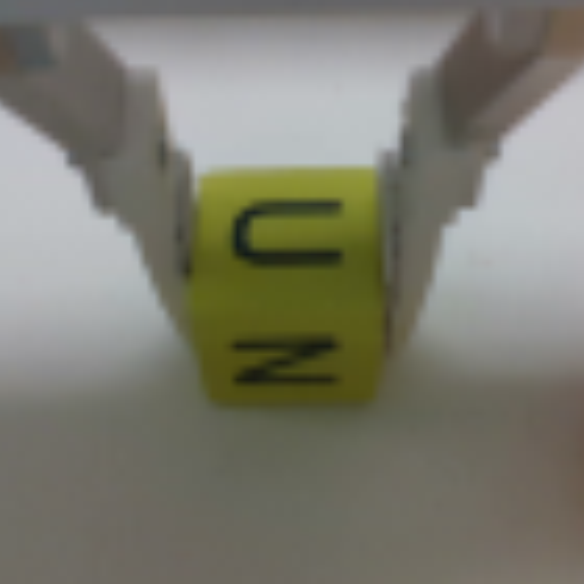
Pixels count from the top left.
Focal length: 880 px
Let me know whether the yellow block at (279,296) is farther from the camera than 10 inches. no
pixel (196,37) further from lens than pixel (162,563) yes
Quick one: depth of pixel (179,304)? 7.1 inches
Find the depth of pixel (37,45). 4.7 inches
